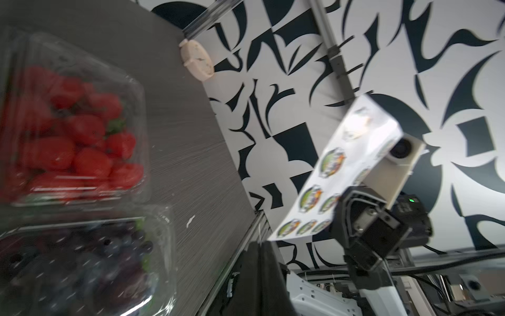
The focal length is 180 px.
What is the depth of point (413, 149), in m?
0.188
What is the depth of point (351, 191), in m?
0.150
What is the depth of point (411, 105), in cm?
51.6
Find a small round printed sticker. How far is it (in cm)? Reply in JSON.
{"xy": [311, 224], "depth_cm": 15.2}
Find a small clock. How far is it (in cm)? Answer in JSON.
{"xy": [197, 60], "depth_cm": 60.9}
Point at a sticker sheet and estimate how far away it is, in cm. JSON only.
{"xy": [369, 132], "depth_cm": 12.3}
